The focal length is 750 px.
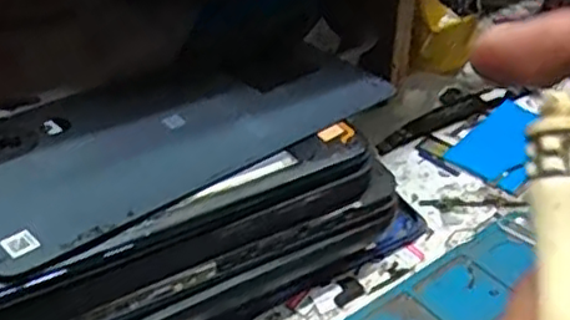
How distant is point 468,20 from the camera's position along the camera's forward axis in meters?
0.382

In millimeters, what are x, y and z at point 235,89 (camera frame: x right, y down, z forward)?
(-19, -26, 277)

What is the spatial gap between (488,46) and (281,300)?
157 millimetres

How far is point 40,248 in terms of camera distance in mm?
200

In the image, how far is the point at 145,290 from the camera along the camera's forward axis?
228 millimetres

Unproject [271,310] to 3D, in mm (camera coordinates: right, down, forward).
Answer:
(-5, 57, 279)

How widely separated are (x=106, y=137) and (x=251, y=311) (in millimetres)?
86

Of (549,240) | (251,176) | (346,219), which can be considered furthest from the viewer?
(346,219)

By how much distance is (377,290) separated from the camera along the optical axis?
0.941 feet

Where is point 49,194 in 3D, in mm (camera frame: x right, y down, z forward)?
(-70, 10, 219)

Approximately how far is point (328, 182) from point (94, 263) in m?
0.081

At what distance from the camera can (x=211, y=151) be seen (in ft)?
0.799

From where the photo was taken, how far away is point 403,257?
0.300 metres

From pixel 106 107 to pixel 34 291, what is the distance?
84 mm

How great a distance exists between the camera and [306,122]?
0.261 meters

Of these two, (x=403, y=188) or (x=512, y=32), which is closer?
(x=512, y=32)

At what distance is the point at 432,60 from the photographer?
38.9cm

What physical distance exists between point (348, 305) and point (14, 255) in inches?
5.13

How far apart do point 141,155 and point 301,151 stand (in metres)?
0.052

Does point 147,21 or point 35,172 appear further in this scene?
point 147,21

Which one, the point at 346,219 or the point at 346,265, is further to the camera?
the point at 346,265

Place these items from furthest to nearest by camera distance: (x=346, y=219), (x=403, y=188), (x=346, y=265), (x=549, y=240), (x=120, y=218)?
(x=403, y=188)
(x=346, y=265)
(x=346, y=219)
(x=120, y=218)
(x=549, y=240)

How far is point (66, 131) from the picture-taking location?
249mm
